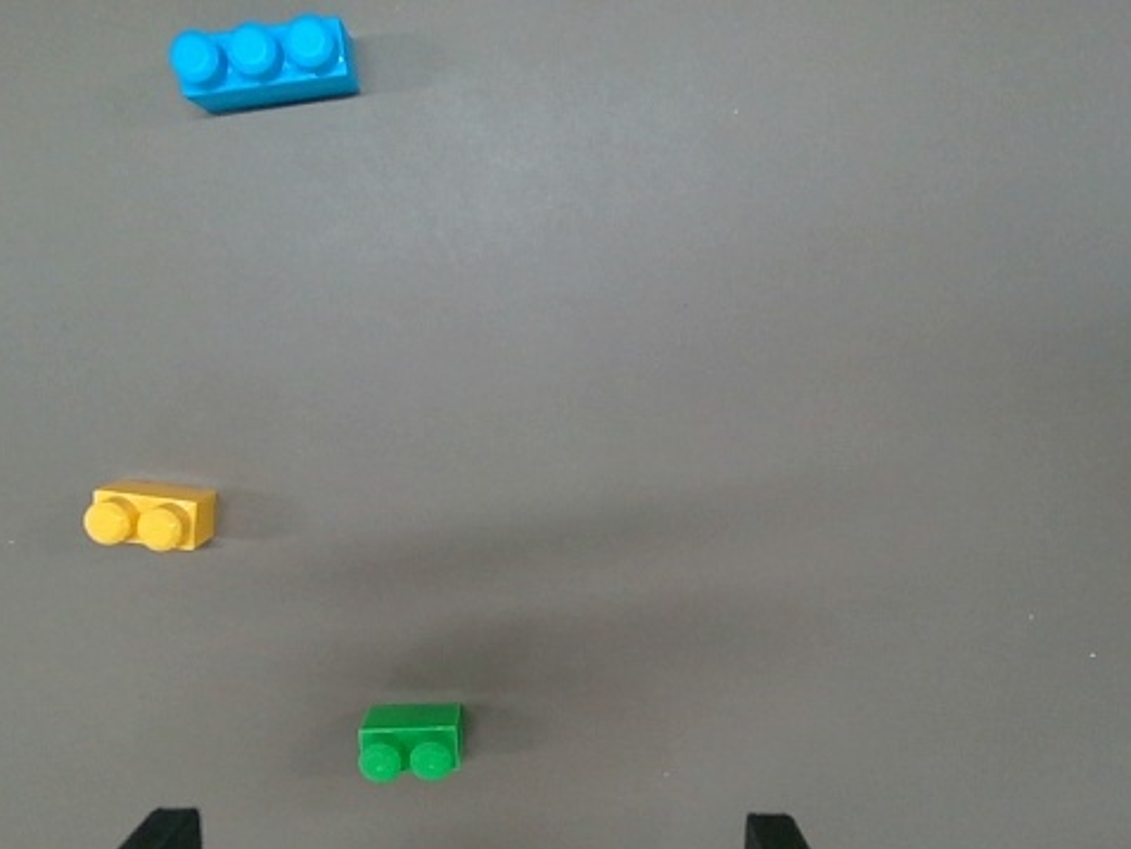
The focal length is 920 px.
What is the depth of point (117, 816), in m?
0.634
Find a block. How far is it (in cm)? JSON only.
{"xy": [257, 65], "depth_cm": 50.5}
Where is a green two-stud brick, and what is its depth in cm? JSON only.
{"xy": [404, 736], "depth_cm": 58.7}
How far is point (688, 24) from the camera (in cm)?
54.3
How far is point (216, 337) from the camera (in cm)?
57.6
